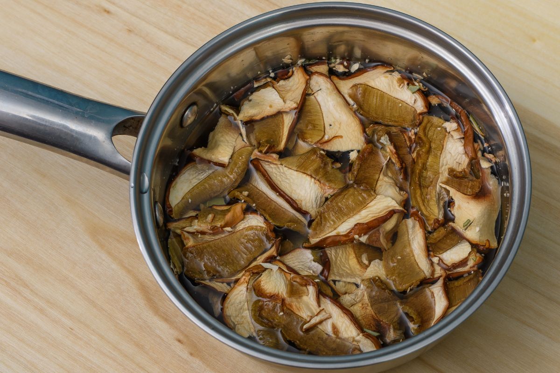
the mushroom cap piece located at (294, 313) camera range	28.1 cm
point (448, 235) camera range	29.2 cm
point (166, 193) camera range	30.8 cm
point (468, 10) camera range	34.0 cm
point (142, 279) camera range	32.4 cm
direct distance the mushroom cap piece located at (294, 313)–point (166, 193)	7.6 cm
